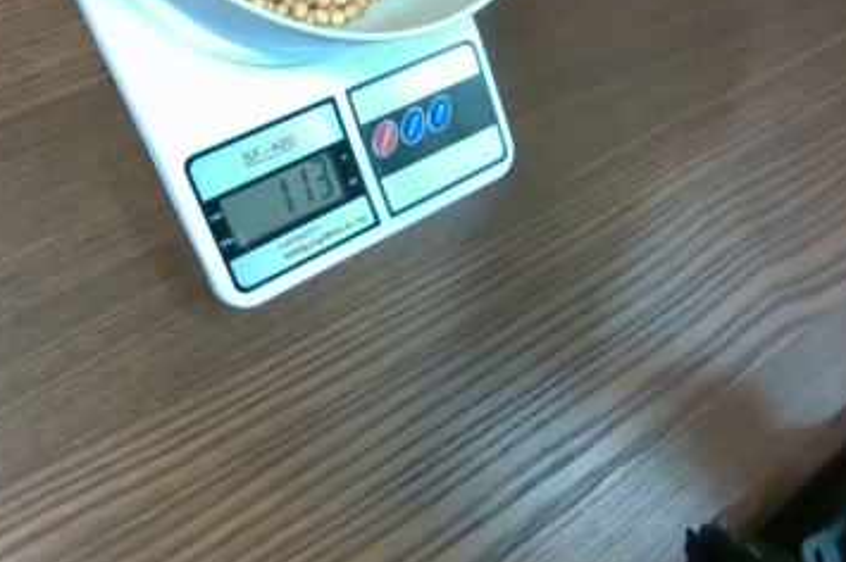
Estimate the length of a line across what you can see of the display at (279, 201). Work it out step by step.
Actual size ≈ 4.8 cm
Edge pixels: (230, 225), (338, 174)
Size in pixels = √((338 - 230)² + (225 - 174)²) = 119 px
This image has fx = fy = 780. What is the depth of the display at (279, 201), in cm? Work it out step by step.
Depth = focal length × actual size / size in pixels = 780 × 4.8 / 119 = 31.5 cm
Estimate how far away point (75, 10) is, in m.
0.283
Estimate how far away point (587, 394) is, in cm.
38.2
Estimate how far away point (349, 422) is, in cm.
32.8
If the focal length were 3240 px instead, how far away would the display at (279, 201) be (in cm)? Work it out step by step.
Depth = focal length × actual size / size in pixels = 3240 × 4.8 / 119 = 130.7 cm
